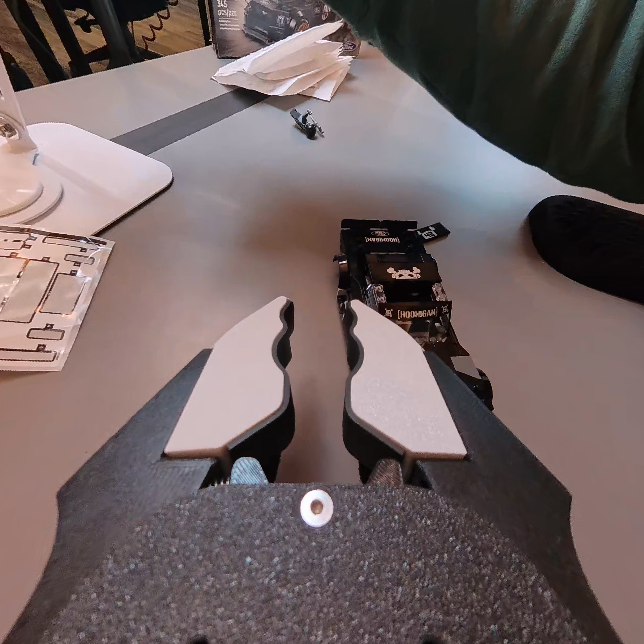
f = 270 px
What is the depth value of pixel (581, 208)? I need it in m. Return JSON.
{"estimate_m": 0.285}
Report the depth value at pixel (254, 158). I need it in m. Return JSON.
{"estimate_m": 0.299}
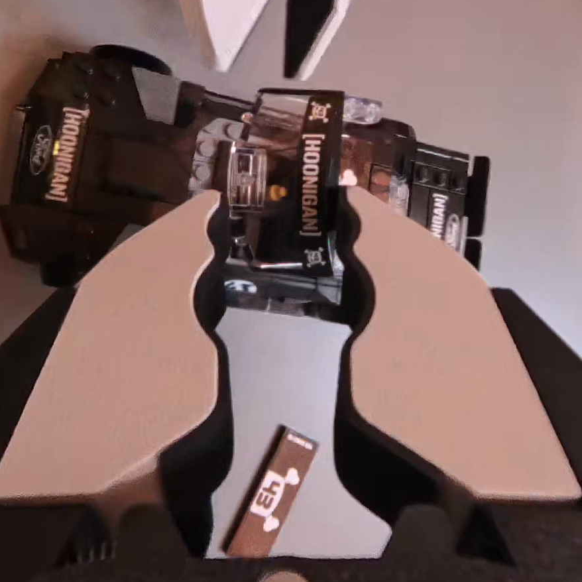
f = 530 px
What is the depth value of pixel (495, 145)? I need it in m. Return JSON.
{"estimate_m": 0.237}
Report the depth value at pixel (344, 87). I need it in m. Return JSON.
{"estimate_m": 0.212}
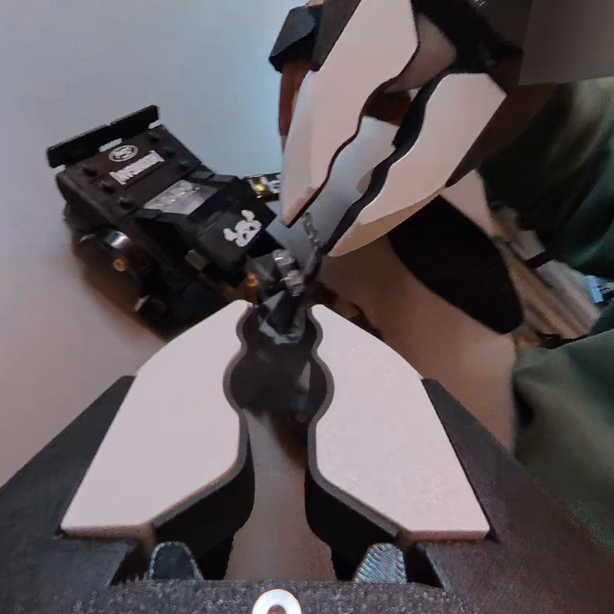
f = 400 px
What is the depth value of pixel (98, 0)? I need it in m. Return JSON.
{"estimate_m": 0.245}
Report the depth value at pixel (367, 279). I need it in m. Return JSON.
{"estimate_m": 0.286}
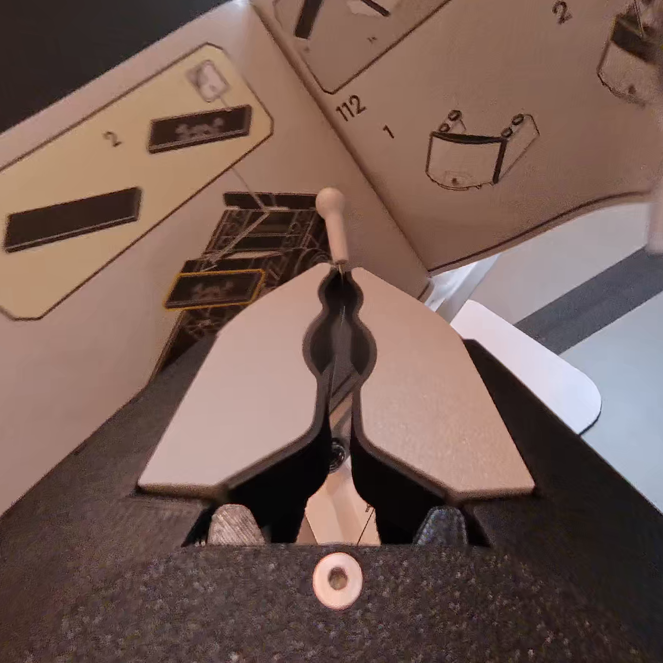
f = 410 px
What is the depth value of pixel (140, 362)? I need it in m. Return JSON.
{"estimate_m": 0.113}
Report the depth value at pixel (73, 434). I need it in m. Return JSON.
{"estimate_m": 0.107}
